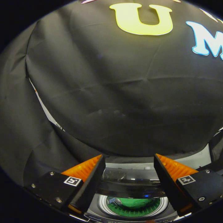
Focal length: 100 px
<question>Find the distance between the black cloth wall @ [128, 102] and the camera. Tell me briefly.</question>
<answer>About 21.4 inches.</answer>
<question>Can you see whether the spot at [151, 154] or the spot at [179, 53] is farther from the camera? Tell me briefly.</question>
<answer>Farther: the spot at [151, 154]</answer>
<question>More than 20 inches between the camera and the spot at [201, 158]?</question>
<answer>Yes</answer>
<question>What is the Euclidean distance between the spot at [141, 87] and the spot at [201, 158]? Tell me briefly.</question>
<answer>Best guess: 44.3 inches.</answer>
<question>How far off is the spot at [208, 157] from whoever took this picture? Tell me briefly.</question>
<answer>That's 25.0 inches.</answer>
